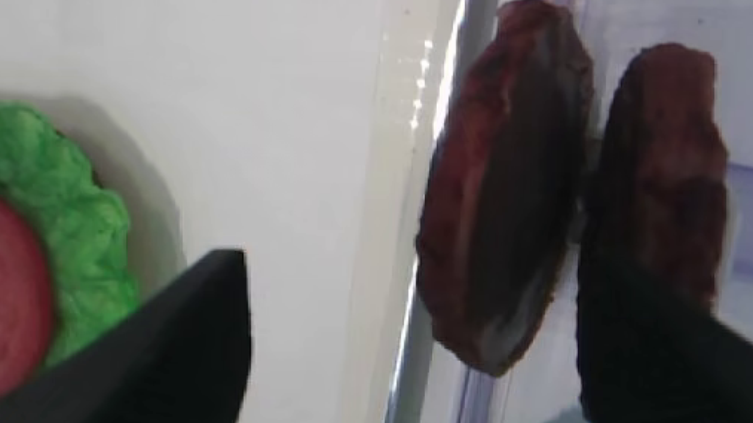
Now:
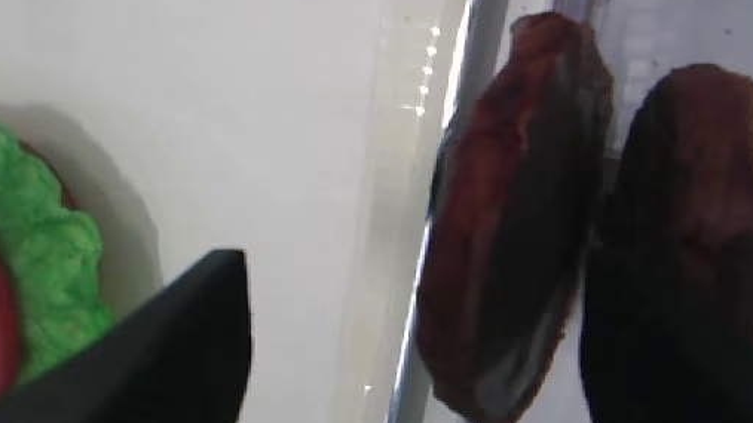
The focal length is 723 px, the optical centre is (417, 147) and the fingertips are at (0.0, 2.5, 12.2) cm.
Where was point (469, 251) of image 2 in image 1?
[460, 198]
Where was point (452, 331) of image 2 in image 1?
[447, 269]
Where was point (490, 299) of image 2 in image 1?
[480, 242]
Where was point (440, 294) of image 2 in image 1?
[436, 236]
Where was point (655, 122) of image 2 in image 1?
[627, 95]
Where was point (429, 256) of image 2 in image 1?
[426, 204]
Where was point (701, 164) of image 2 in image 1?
[661, 122]
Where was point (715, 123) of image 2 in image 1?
[674, 89]
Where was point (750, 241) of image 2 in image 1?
[701, 185]
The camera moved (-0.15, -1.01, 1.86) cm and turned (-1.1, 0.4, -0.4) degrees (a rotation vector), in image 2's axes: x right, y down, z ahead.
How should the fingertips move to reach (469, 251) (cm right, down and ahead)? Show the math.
Same point in image 1: (460, 198)
Lens distortion: small
Without the rotation = (460, 198) rotated by (1.1, -0.4, 0.4) degrees = (455, 184)
Disparity in y = 184 - 251 = -67 px
Pixels from centre = 184 - 147 = 37 px
Depth = (focal length · move down - pixels from centre · move ahead) / disparity = (723 · (-1.01) - 37 · 1.86) / (-67) = (-730.23 - 68.82) / (-67) = -799.05 / (-67) = 11.9 cm
Right of the camera = (x - centre x) · depth / focal length = (469 - 417) · 11.9 / 723 = 0.9 cm
Down from the camera = (y - centre y) · depth / focal length = (251 - 147) · 11.9 / 723 = 1.7 cm
Offset = (right, down, depth) - fingertips = (0.9, 1.7, 11.9) - (0.0, 2.5, 12.2) = (0.9, -0.8, -0.3) cm
Between the fingers? yes
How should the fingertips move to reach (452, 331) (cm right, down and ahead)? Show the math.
Same point in image 1: (447, 269)
Lens distortion: small
Without the rotation = (447, 269) rotated by (1.1, -0.4, 0.4) degrees = (441, 255)
Disparity in y = 255 - 331 = -76 px
Pixels from centre = 255 - 147 = 108 px
Depth = (focal length · move down - pixels from centre · move ahead) / disparity = (723 · (-1.01) - 108 · 1.86) / (-76) = (-730.23 - 200.88) / (-76) = -931.11 / (-76) = 12.3 cm
Right of the camera = (x - centre x) · depth / focal length = (452 - 417) · 12.3 / 723 = 0.6 cm
Down from the camera = (y - centre y) · depth / focal length = (331 - 147) · 12.3 / 723 = 3.1 cm
Offset = (right, down, depth) - fingertips = (0.6, 3.1, 12.3) - (0.0, 2.5, 12.2) = (0.6, 0.6, 0.1) cm
Between the fingers? yes
